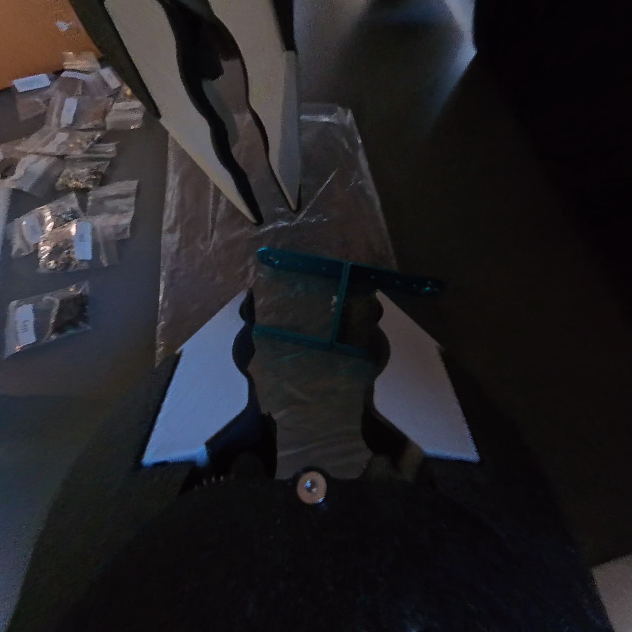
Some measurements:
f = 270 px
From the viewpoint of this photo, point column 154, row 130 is 9.9 inches away.
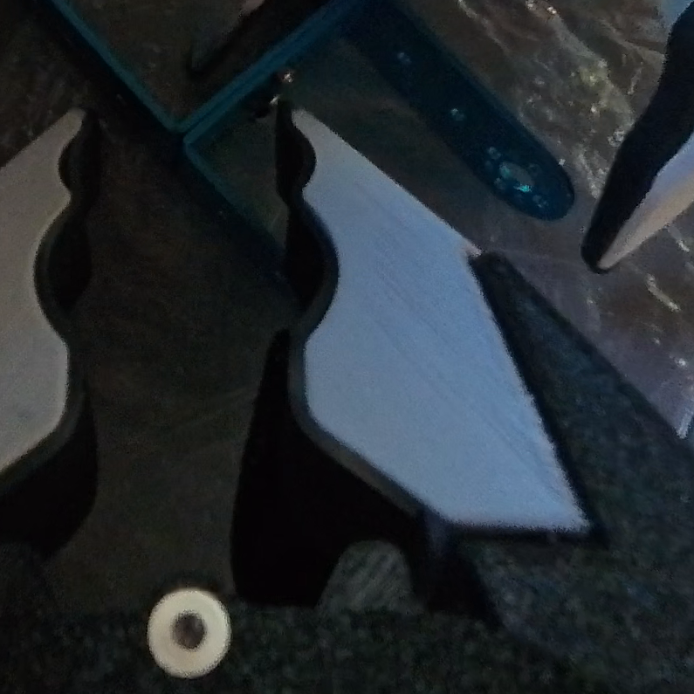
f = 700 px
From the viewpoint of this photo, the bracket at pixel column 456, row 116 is 6.2 inches away.
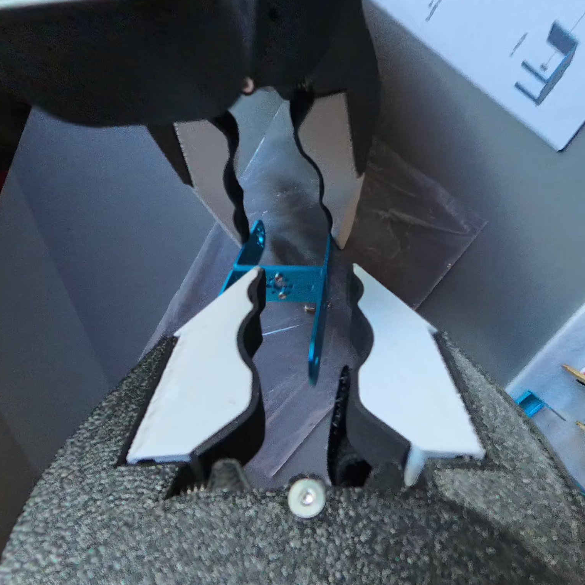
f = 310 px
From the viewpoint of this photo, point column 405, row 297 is 10.1 inches away.
